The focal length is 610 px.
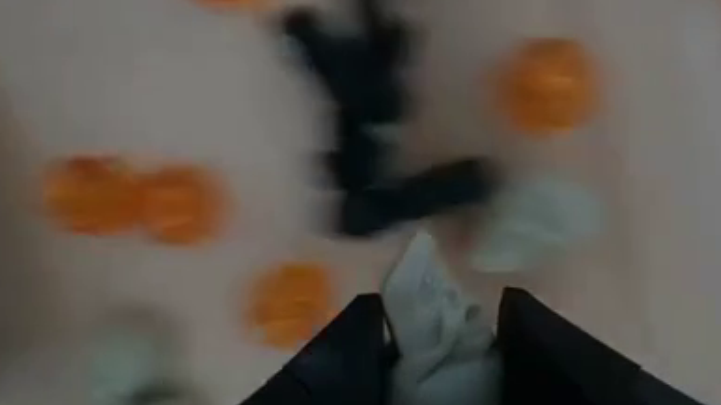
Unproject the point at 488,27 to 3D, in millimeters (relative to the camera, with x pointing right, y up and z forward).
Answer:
(33, 45, 156)

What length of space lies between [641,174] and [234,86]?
10.9 cm

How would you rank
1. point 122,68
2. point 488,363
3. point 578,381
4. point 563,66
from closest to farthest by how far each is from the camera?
point 578,381 < point 488,363 < point 563,66 < point 122,68

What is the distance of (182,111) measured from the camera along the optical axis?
0.169 meters

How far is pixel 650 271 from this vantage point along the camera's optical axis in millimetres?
156

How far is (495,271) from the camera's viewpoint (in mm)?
151

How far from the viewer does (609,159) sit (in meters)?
0.155

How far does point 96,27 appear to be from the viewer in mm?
170

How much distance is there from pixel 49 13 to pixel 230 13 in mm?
52

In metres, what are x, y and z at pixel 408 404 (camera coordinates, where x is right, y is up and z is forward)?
(0.007, -0.031, 0.092)

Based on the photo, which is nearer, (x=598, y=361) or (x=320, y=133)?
(x=598, y=361)

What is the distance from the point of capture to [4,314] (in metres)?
0.182

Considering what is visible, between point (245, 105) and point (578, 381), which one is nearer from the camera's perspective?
point (578, 381)

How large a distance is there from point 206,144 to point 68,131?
0.041m

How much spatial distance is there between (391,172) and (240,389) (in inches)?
3.00

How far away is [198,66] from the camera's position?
0.548ft

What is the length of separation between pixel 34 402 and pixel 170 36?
0.116 metres

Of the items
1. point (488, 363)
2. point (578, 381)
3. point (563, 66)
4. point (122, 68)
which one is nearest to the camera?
point (578, 381)

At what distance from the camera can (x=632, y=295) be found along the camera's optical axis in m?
0.157

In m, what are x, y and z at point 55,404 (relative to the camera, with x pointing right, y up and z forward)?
(-0.091, -0.061, 0.183)

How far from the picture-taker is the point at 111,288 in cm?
17.7

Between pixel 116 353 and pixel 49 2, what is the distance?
0.098 m

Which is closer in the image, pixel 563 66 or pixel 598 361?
pixel 598 361
